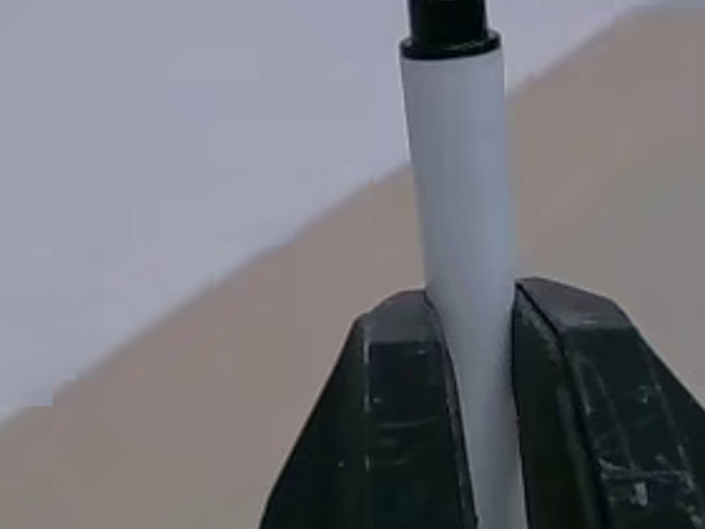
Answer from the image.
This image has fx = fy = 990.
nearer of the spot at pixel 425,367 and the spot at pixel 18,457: the spot at pixel 425,367
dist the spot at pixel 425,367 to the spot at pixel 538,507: 15 mm
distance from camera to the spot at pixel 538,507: 82 mm
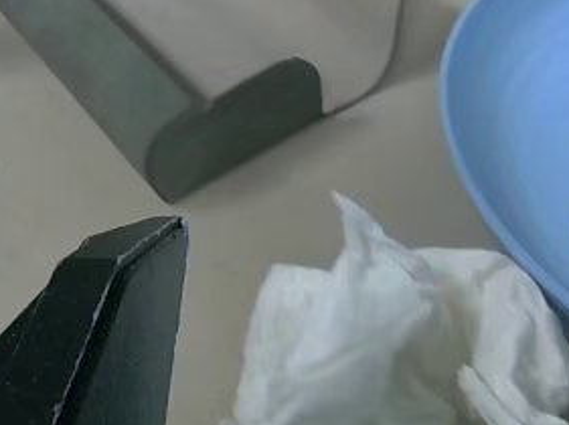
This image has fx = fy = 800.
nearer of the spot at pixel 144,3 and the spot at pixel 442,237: the spot at pixel 442,237
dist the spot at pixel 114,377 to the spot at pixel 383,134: 162 mm
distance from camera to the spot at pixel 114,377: 74 mm
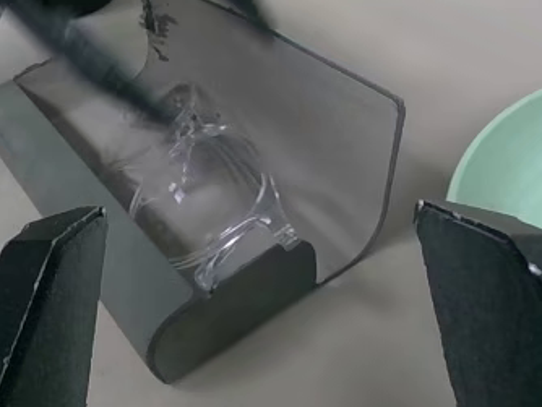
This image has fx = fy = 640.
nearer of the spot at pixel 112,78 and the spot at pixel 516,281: the spot at pixel 516,281
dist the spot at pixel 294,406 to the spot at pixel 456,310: 90 mm
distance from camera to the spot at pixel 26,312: 67 mm
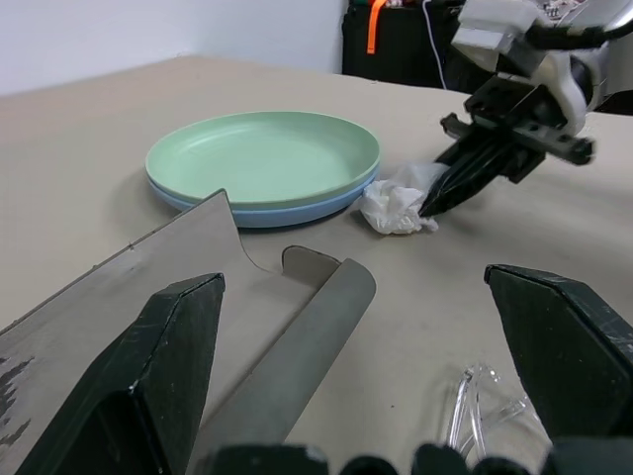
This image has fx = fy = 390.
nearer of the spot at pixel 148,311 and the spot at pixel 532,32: the spot at pixel 148,311
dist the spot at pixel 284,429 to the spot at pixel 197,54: 827 mm
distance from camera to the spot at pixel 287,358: 158 mm
